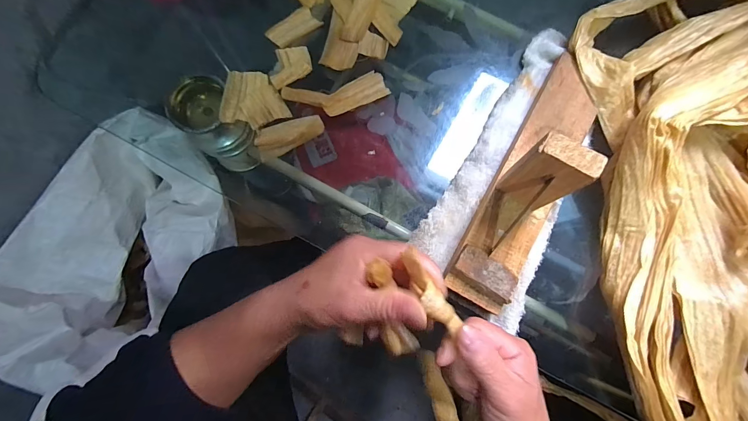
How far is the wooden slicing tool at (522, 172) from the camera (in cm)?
28.7
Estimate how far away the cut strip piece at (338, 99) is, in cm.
36.3
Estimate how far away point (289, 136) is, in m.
0.350
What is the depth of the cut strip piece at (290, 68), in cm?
36.4
